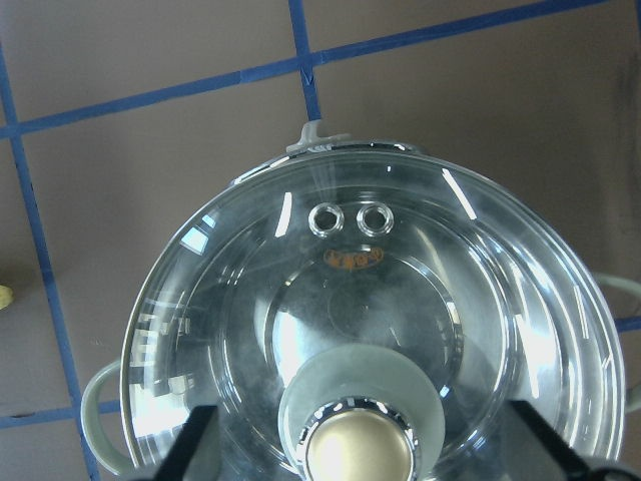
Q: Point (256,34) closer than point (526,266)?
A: No
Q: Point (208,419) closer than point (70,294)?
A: Yes
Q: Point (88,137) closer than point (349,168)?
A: No
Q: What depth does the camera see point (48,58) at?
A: 36.7 cm
